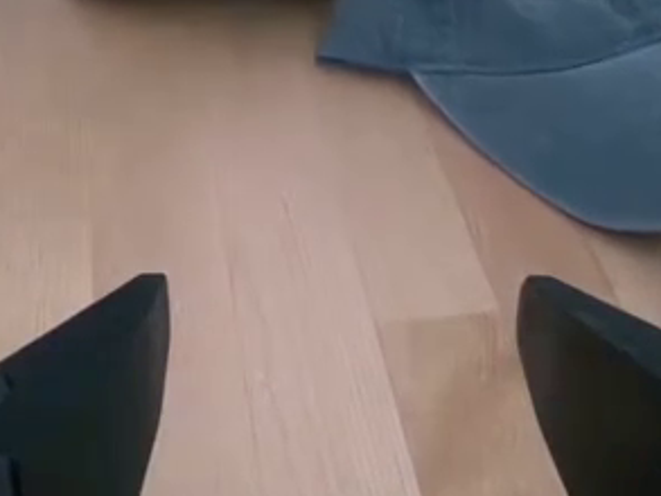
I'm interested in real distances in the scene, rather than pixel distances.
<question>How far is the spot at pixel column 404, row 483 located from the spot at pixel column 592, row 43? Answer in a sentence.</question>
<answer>The actual distance between the spot at pixel column 404, row 483 and the spot at pixel column 592, row 43 is close to 0.197 m.</answer>
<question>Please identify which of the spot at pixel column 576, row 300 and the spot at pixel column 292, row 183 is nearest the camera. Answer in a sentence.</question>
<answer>From the camera's viewpoint, the closer of the spot at pixel column 576, row 300 and the spot at pixel column 292, row 183 is the spot at pixel column 576, row 300.</answer>
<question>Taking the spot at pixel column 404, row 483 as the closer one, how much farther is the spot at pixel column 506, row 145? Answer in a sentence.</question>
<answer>How much farther the spot at pixel column 506, row 145 is than the spot at pixel column 404, row 483 from the camera: 0.089 m.</answer>
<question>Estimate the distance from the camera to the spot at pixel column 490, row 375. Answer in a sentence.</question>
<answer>Relative to the camera, the spot at pixel column 490, row 375 sits at a depth of 0.249 m.</answer>
